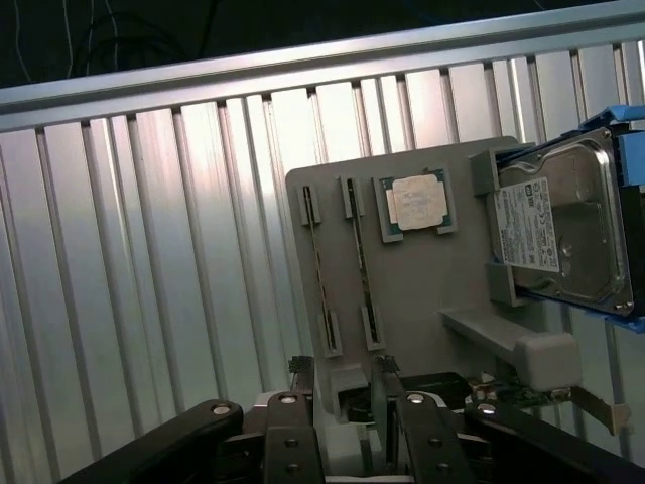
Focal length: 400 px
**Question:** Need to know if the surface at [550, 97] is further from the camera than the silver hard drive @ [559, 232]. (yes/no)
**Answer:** yes

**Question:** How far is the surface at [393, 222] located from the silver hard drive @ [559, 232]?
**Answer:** 0.125 meters

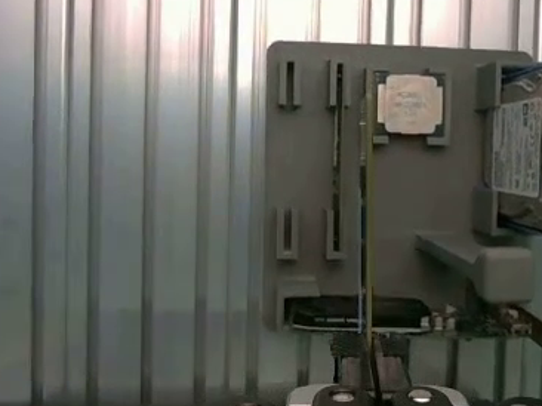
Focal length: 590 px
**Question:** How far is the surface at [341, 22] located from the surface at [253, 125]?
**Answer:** 0.103 meters

